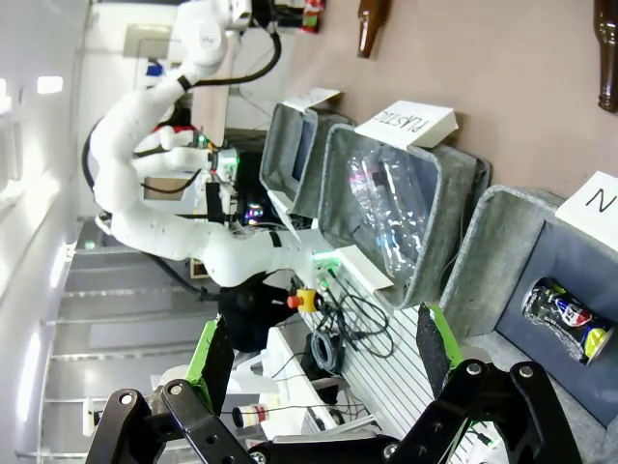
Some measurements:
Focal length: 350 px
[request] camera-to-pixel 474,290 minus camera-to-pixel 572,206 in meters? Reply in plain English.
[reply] It's 0.150 metres farther away.
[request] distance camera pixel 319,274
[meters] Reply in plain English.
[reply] About 0.980 metres from the camera.
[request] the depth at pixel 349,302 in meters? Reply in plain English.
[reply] 0.925 metres, roughly.
